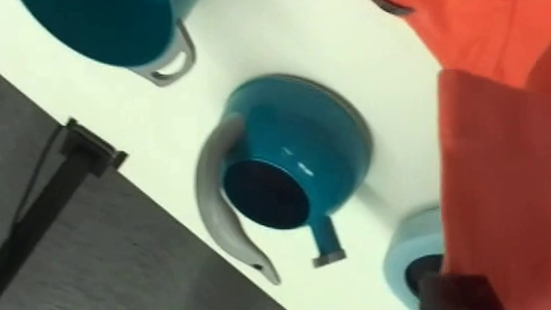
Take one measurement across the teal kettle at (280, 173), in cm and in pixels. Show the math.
Physical size: about 14.5 cm
Edges: (255, 267), (305, 80)
Apparent size = sqrt((305 - 255)^2 + (267 - 80)^2) = 194 px
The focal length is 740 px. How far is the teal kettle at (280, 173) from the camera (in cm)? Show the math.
Distance = focal length * physical size / apparent size = 740 * 14.5 / 194 = 55.3 cm
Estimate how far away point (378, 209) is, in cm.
64.7
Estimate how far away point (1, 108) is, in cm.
93.6
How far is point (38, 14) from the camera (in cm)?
47.6
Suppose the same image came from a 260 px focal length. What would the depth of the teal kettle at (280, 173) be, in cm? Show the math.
Distance = focal length * physical size / apparent size = 260 * 14.5 / 194 = 19.4 cm
